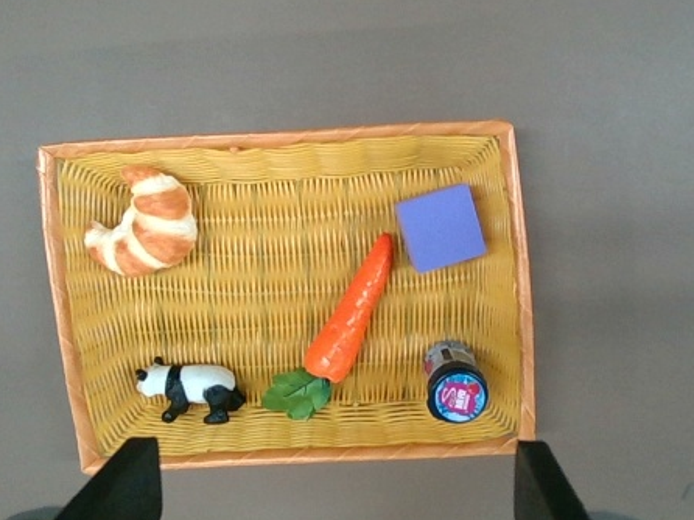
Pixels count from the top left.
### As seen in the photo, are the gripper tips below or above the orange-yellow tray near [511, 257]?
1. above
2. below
2. below

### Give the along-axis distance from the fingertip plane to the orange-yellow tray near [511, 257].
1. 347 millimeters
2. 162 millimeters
1. 347 millimeters

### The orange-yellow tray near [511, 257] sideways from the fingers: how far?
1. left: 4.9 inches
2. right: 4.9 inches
2. right: 4.9 inches

